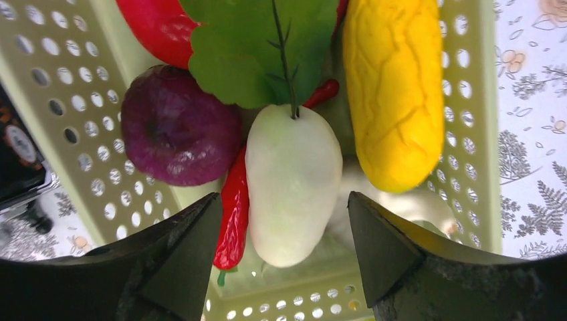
To get rid of the part of the pale green basket located at (73, 57) with a single half-width crop, which side should I cut away, left or right?
Left.
If the photo is revealed on screen with a downward wipe, which of the red chili located at (231, 244) or the white leafy radish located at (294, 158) shows up first?
The white leafy radish.
Suppose the pale green basket located at (73, 57) gets bumped leftward in the photo. Does that move it toward the centre?
No.
